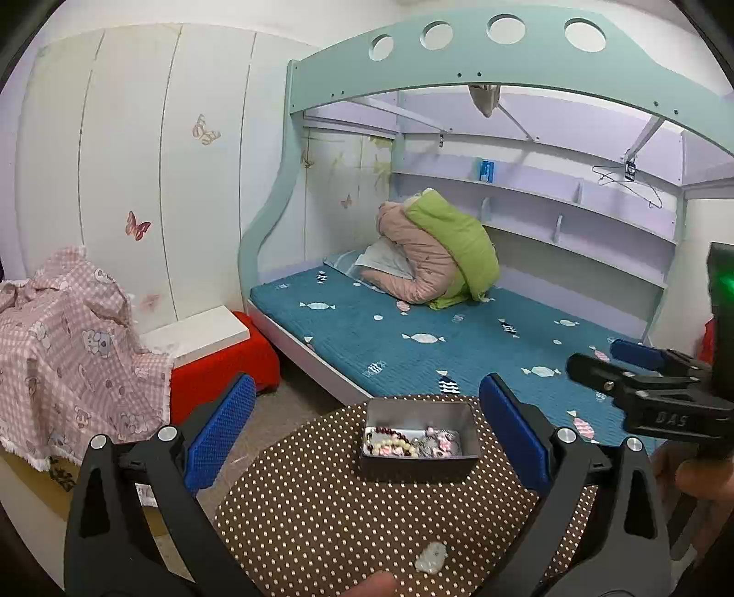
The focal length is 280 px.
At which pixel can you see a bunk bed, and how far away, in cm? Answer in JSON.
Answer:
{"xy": [459, 340], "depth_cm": 111.6}

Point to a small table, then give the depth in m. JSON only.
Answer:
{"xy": [321, 504], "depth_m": 0.267}

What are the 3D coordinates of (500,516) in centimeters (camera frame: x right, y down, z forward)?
(16.7, 27.7, 24.2)

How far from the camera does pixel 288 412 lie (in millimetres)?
1218

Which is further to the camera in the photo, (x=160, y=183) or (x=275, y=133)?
(x=275, y=133)

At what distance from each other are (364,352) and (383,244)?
681mm

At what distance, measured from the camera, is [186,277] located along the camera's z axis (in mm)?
1135

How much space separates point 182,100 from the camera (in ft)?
2.616

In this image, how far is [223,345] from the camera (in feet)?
3.509

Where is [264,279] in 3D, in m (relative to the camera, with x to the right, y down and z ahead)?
(-0.564, -0.089, 1.467)

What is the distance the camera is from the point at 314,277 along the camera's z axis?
1574 mm

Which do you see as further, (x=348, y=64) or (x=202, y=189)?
(x=202, y=189)

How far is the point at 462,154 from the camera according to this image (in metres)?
1.563

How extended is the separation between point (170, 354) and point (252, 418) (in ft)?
1.586

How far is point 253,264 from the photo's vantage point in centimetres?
137.8

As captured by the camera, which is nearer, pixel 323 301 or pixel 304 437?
pixel 304 437

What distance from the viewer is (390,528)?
242mm

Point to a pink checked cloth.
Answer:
(63, 349)

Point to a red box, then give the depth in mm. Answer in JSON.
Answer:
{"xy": [219, 371], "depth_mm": 1042}

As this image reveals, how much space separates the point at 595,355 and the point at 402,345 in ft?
3.087

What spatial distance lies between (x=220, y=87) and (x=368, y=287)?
1.290 metres
